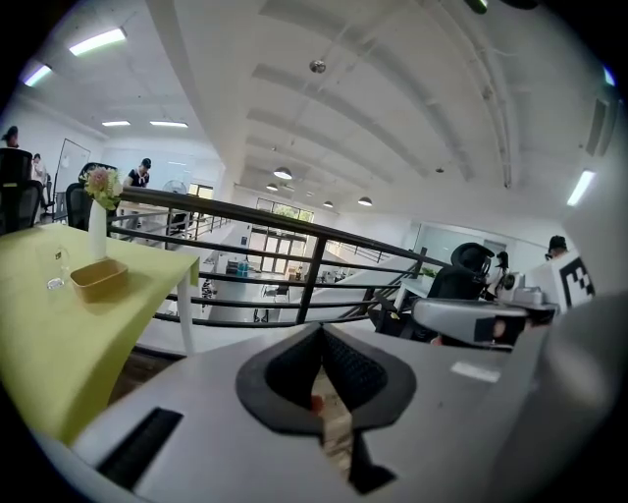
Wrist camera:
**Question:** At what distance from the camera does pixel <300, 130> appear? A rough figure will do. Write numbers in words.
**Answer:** Three hundred fifty-five centimetres

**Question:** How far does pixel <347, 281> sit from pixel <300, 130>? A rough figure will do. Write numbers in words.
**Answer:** Four hundred twenty-five centimetres

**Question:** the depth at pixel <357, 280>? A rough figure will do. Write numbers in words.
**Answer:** Three hundred six centimetres

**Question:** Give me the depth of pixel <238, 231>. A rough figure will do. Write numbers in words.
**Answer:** Six hundred thirty-seven centimetres

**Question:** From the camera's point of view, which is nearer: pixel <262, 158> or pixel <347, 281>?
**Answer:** Pixel <347, 281>

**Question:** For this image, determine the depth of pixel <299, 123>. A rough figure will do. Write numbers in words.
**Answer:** Three hundred thirty centimetres

